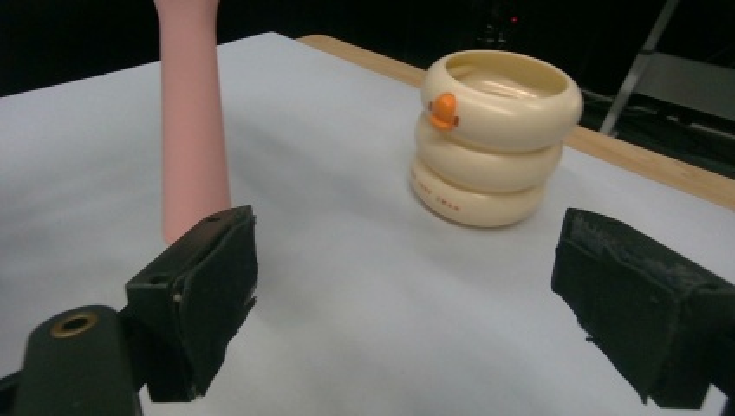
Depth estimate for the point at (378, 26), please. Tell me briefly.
The camera sees the point at (378, 26) at a depth of 1.312 meters.

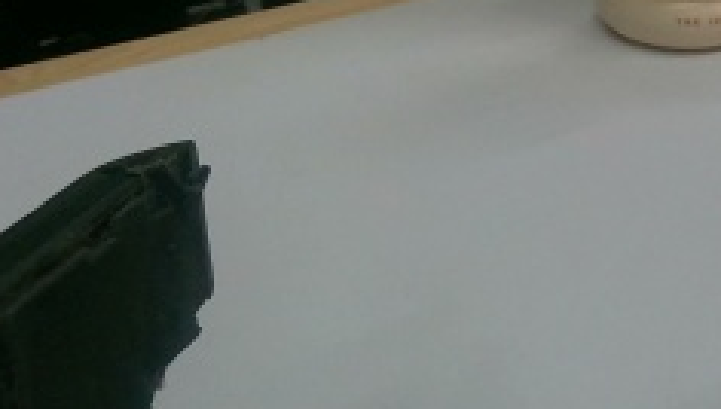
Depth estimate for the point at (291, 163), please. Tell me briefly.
The camera sees the point at (291, 163) at a depth of 0.317 meters.

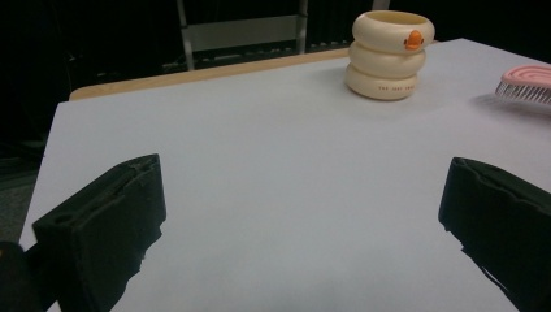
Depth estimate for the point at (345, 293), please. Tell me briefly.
The camera sees the point at (345, 293) at a depth of 0.183 meters.

